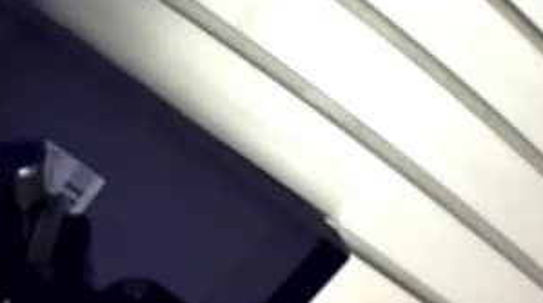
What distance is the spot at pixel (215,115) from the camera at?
34.5 cm
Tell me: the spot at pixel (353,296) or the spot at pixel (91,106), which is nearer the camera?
the spot at pixel (91,106)
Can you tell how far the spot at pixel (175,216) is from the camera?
35.2 cm
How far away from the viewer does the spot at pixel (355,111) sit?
35.4 cm
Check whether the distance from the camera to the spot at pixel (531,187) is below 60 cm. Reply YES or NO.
YES
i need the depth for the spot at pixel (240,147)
35.1 cm
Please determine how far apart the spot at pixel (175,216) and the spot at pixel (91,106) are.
7.1 cm
